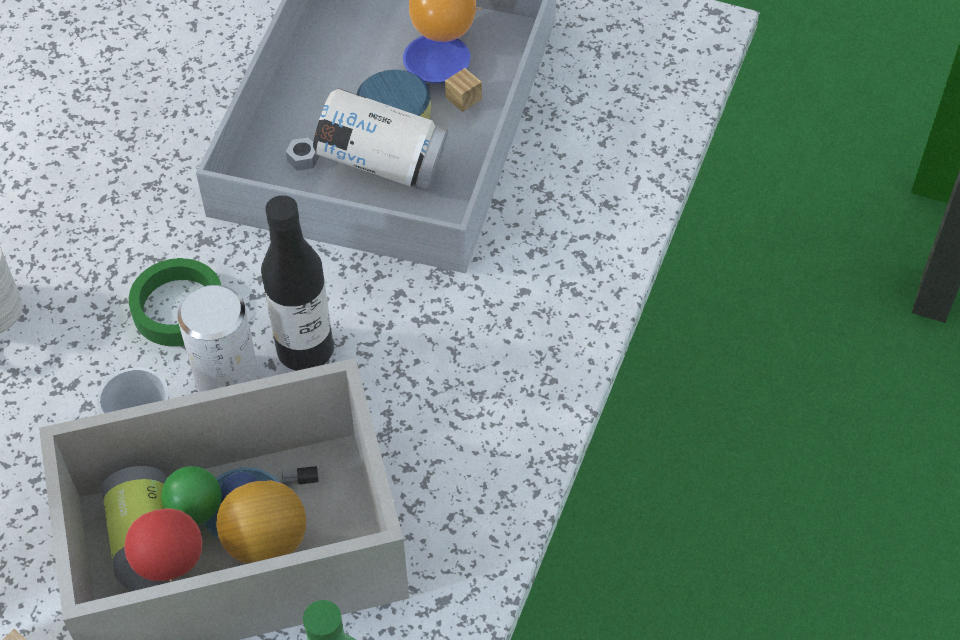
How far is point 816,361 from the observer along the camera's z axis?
2.467 m

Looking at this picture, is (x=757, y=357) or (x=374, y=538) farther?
(x=757, y=357)

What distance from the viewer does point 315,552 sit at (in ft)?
4.675

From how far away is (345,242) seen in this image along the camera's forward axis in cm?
176.6

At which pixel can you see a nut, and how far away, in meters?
(300,148), 1.843 meters

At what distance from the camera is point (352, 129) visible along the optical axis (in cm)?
175.6

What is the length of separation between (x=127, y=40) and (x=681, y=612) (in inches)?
41.59

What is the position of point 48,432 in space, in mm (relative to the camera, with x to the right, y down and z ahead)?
(-399, 104, 1498)

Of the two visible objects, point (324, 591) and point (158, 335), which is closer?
point (324, 591)

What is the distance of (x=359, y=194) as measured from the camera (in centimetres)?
181.3

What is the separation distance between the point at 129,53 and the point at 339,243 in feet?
1.306

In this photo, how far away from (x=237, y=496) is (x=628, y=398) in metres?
1.047

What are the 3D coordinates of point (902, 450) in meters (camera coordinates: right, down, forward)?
(0.620, 0.191, 2.375)

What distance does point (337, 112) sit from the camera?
5.764 feet

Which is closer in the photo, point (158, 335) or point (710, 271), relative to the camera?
point (158, 335)

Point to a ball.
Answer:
[192,493]

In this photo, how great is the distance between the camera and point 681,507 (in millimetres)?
2323

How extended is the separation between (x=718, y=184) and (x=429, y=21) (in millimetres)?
927

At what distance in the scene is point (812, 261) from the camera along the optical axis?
257.8 centimetres
